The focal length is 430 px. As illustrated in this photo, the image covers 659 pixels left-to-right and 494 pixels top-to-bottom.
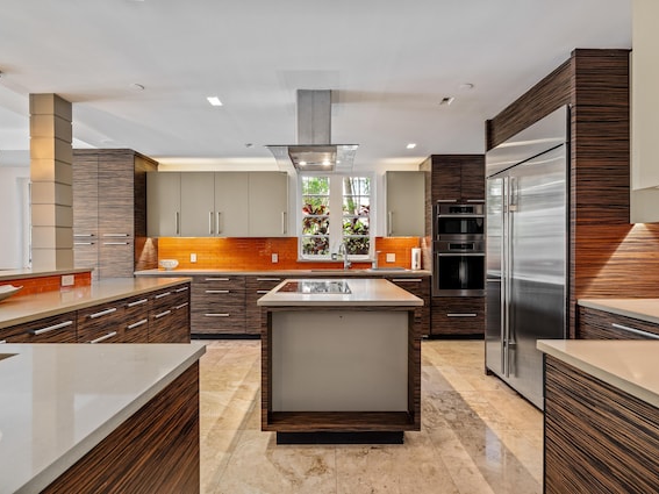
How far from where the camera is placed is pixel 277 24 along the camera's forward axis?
2.40 metres

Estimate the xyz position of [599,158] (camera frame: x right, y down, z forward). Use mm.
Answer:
(1727, -565, 2745)

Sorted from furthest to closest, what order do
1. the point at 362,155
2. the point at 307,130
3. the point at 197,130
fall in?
the point at 362,155 → the point at 197,130 → the point at 307,130

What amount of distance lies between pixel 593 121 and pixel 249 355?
12.7 feet

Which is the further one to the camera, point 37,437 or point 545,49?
point 545,49

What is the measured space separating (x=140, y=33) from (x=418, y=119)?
254 cm

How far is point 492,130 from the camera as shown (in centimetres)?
411

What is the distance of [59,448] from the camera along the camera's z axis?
2.24ft

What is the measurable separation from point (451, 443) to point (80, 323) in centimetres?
234

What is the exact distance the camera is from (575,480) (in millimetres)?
1331

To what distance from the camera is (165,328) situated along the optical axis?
3801mm

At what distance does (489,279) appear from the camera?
3992 millimetres

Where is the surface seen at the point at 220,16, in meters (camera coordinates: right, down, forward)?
(-0.59, -1.24, 2.32)

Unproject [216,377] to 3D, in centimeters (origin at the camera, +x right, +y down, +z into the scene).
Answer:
(-104, 121, 397)

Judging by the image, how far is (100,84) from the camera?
10.7 feet

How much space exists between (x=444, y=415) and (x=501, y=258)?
4.73ft

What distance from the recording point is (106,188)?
5485 millimetres

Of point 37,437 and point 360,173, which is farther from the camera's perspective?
point 360,173

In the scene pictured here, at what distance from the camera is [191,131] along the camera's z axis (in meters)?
4.59

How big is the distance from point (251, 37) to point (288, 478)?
8.15 ft

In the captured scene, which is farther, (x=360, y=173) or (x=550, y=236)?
(x=360, y=173)

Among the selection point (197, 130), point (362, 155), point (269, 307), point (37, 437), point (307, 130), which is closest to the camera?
point (37, 437)

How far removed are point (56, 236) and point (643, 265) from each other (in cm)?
439
